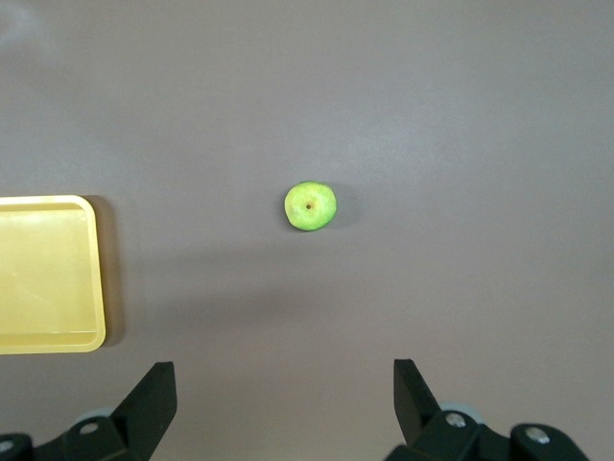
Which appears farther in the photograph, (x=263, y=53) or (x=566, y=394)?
(x=566, y=394)

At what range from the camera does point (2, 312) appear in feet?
2.094

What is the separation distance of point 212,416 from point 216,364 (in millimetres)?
98

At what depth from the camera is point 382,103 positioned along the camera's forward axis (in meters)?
0.591

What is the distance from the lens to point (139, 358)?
64.9cm

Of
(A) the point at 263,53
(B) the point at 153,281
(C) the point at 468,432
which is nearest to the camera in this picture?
(C) the point at 468,432

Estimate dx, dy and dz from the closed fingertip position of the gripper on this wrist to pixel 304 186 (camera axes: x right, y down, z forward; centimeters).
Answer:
(0.4, -12.8, 39.4)

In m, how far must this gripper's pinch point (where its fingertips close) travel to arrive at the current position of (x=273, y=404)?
0.548

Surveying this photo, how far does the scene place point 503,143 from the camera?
0.592 m

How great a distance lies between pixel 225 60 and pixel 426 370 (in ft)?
2.012

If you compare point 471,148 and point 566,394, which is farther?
point 566,394

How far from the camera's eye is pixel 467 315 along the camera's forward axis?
2.050ft

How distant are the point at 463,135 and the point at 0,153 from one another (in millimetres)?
765

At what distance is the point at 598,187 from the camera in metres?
0.595

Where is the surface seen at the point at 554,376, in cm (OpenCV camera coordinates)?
(42.1, 24.7, 63.2)

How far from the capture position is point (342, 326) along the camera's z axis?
2.077ft

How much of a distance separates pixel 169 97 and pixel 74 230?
10.77 inches

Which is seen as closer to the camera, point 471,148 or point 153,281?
point 471,148

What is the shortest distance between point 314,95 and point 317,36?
9.2 cm

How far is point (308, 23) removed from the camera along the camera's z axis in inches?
22.84

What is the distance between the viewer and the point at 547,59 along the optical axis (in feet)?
1.888

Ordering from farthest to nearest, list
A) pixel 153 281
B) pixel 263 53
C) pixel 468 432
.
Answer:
pixel 153 281, pixel 263 53, pixel 468 432

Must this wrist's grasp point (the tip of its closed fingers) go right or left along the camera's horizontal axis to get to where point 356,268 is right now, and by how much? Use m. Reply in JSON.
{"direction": "right", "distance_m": 0.089}

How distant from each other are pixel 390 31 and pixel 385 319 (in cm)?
46.6

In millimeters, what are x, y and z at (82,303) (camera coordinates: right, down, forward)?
(-392, 124, 635)

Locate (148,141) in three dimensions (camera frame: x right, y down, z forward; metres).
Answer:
(-0.265, -0.149, 0.608)

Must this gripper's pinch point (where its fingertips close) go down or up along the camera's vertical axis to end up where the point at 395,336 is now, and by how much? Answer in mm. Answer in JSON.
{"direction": "down", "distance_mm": 118}
